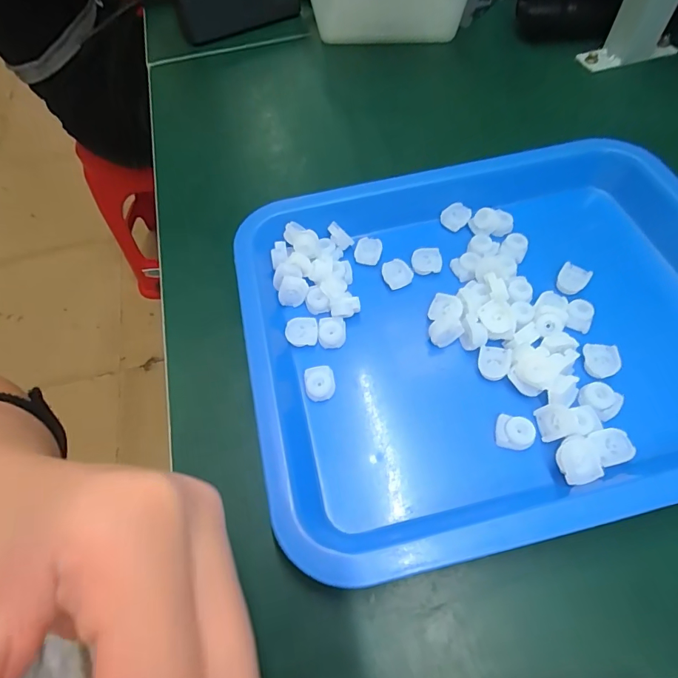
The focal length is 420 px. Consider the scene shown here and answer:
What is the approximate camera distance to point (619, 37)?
1.258ft

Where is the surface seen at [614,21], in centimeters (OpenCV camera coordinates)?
(25.1, -28.9, 38.3)

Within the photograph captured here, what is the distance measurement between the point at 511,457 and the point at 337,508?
0.09m

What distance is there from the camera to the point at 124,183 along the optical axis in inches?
36.06

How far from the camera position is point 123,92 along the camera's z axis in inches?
24.85

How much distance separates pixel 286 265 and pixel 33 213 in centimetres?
157.7

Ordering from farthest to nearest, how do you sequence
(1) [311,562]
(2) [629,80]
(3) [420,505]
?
1. (2) [629,80]
2. (3) [420,505]
3. (1) [311,562]

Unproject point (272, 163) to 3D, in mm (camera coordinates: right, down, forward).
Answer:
(-55, -143, 343)

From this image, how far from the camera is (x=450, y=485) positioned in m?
0.20

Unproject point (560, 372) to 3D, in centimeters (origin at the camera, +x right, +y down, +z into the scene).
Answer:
(11.5, 1.7, 21.8)

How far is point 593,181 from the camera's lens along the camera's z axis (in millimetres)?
294

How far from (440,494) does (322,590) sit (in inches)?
2.70

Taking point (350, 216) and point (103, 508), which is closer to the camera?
point (103, 508)

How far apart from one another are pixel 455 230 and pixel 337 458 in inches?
6.87

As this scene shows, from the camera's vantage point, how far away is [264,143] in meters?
0.36

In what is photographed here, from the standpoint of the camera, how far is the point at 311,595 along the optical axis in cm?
18.7

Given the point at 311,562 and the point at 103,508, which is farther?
the point at 311,562

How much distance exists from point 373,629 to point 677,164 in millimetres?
469

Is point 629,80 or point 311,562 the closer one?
point 311,562

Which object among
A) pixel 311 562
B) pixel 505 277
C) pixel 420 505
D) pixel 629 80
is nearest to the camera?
pixel 311 562

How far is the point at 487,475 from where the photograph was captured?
20.4 cm

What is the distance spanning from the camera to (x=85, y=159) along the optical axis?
879 mm

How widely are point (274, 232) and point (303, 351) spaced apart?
0.08 m
